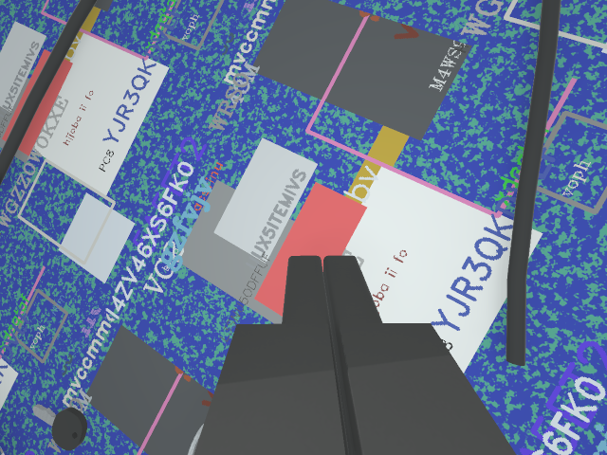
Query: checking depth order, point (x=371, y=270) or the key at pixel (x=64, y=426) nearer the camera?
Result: point (x=371, y=270)
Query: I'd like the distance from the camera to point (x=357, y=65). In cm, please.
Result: 14.6 cm
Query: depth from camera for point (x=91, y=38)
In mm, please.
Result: 186 mm
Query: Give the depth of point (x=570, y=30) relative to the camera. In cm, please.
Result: 12.6 cm
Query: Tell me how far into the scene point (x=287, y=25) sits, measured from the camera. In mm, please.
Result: 156 mm
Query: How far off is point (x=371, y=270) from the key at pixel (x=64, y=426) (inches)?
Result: 8.4 in
